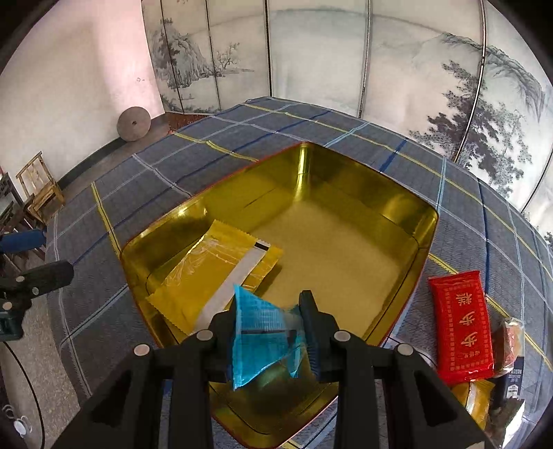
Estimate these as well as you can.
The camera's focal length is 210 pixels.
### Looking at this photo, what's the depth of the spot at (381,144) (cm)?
34.6 cm from the camera.

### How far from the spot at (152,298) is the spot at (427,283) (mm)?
They're about 249 mm apart.

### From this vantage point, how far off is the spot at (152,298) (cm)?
Roughly 14.7 cm from the viewpoint.

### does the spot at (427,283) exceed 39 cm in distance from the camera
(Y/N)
N

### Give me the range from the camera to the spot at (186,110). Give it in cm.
Close to 150.7 cm.

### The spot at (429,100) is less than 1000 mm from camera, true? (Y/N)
Y

